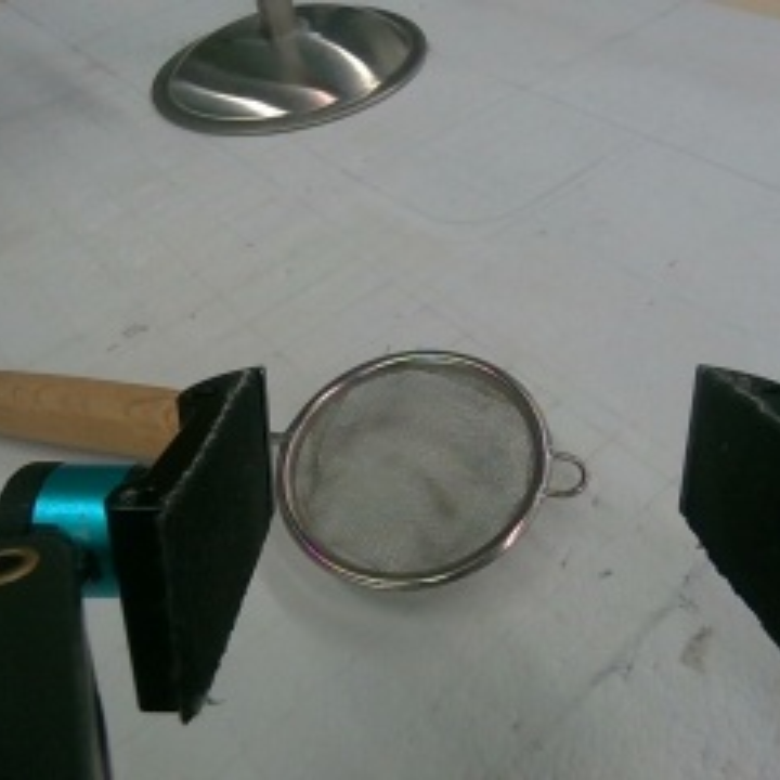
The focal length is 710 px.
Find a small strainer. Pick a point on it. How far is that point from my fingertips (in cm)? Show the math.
Where the fingertips would meet: at (461, 430), depth ≈ 11.2 cm
Small strainer: at (417, 456), depth ≈ 19.0 cm
Ahead = object depth - fingertip depth = 19.0 - 11.2 = 7.8 cm
Right of the fingertips ≈ -0.6 cm
Down from the fingertips ≈ 1.2 cm
Distance = √(ahead² + right² + down²) = √(7.8² + (-0.6)² + 1.2²) = 7.9 cm
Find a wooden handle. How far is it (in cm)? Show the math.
Position in the image: (79, 414)
Edge pixels: (30, 440), (38, 375)
Size in the image = √((38 - 30)² + (440 - 375)²) = 65 px
Physical size ≈ 1.9 cm
Distance from the camera = focal length × physical size / size in the image = 710 × 1.9 / 65 = 20.8 cm
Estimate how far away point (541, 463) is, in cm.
17.3
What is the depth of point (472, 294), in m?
0.239
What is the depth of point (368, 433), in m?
0.196
